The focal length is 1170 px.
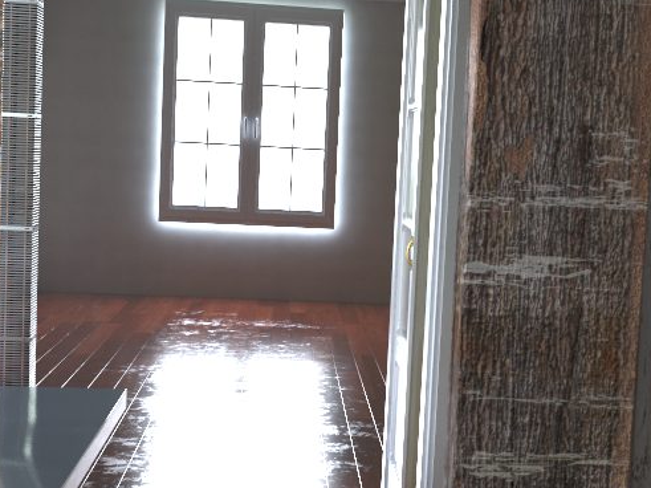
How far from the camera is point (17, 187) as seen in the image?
4.31m

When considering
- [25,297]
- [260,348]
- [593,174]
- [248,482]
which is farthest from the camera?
[260,348]

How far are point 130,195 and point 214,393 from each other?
4.41 meters

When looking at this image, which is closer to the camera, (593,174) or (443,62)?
(593,174)

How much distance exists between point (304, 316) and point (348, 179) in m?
1.57

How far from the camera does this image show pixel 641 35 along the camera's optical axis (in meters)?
1.11

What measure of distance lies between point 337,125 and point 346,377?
3.87 metres

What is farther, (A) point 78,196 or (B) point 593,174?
(A) point 78,196

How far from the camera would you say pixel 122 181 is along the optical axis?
10834 millimetres

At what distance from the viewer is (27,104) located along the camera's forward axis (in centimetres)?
424

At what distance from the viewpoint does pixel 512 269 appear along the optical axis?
3.69 feet

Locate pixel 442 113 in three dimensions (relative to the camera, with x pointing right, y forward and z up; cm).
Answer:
(34, 341, 38)

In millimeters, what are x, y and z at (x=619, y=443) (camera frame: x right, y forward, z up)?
(292, 1144, -199)

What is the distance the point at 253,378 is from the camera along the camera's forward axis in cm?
724

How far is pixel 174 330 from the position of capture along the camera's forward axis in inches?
352

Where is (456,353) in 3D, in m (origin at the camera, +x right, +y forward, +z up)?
(0.13, 1.15, -0.11)

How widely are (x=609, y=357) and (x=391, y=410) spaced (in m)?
3.48

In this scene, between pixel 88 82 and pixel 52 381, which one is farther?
pixel 88 82

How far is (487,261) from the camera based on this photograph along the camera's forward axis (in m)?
1.12

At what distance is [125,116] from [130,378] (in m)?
4.20

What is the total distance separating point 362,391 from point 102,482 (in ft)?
7.53

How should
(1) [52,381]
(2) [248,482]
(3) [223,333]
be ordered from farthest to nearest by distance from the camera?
(3) [223,333] → (1) [52,381] → (2) [248,482]

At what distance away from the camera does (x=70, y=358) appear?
768cm
